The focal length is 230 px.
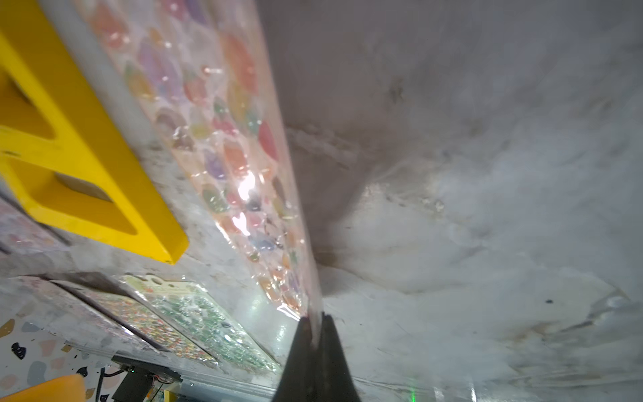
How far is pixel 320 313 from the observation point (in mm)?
89

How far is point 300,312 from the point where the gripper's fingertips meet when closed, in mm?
79

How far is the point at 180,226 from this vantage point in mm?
135

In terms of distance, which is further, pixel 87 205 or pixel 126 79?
pixel 87 205

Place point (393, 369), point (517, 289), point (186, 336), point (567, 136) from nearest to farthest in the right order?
point (567, 136) → point (517, 289) → point (393, 369) → point (186, 336)

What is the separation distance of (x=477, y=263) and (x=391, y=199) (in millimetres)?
52

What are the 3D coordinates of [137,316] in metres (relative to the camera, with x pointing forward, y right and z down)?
(0.288, -0.230, 0.139)

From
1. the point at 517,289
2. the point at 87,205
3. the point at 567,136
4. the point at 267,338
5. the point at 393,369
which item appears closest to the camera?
the point at 567,136

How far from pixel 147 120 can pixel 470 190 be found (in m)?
0.129

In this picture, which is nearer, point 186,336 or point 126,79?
point 126,79

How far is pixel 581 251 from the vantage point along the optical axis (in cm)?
8.6

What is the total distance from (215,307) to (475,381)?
0.231m

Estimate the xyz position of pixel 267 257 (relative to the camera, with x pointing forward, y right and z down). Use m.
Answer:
(0.125, -0.028, 0.029)

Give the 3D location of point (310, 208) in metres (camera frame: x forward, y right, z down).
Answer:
(0.103, -0.003, 0.003)

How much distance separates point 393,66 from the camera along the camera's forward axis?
2.48 inches

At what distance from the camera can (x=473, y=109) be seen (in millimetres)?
65

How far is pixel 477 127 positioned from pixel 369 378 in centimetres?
26.3

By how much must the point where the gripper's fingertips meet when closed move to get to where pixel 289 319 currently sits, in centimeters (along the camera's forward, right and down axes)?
(9.4, -2.3, 4.3)

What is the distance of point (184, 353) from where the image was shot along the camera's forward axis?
37.0cm

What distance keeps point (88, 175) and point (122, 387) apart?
67.2 cm

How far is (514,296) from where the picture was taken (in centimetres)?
11.1

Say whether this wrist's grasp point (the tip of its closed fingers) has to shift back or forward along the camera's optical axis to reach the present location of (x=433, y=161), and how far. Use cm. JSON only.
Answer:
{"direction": "back", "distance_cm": 1.8}

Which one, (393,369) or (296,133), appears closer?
(296,133)

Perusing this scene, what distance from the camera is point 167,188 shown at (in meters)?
0.117

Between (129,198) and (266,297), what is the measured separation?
0.109 m

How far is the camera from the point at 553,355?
0.137 metres

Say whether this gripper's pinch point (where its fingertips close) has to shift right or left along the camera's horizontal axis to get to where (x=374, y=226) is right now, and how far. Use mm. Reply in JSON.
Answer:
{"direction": "right", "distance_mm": 25}
